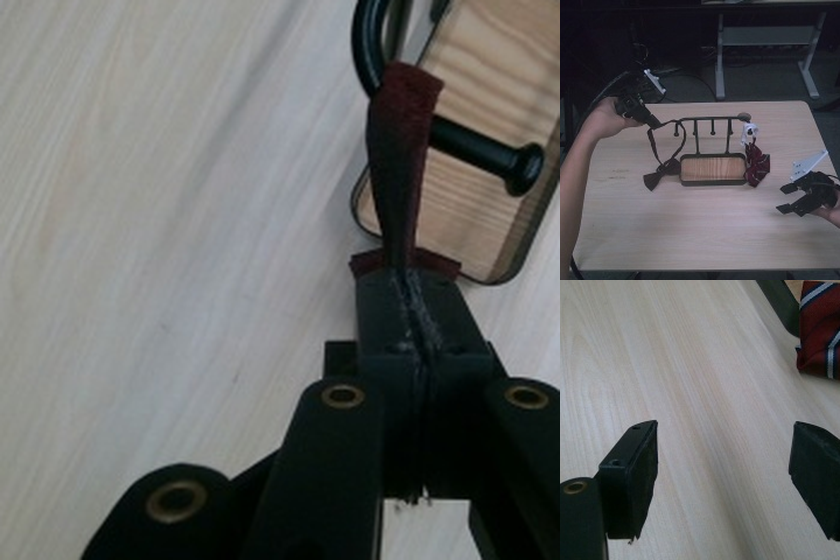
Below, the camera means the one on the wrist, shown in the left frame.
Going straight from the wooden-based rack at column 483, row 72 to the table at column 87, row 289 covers 269 millimeters.
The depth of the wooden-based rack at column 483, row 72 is 292 millimeters.
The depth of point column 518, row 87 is 288 millimeters.
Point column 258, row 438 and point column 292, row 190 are 146 millimeters apart.
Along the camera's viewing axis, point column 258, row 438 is 307 millimeters out.
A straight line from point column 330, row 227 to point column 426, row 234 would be 57 millimeters long.
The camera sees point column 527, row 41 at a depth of 289 millimeters.
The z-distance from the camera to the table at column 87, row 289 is 331 millimeters.
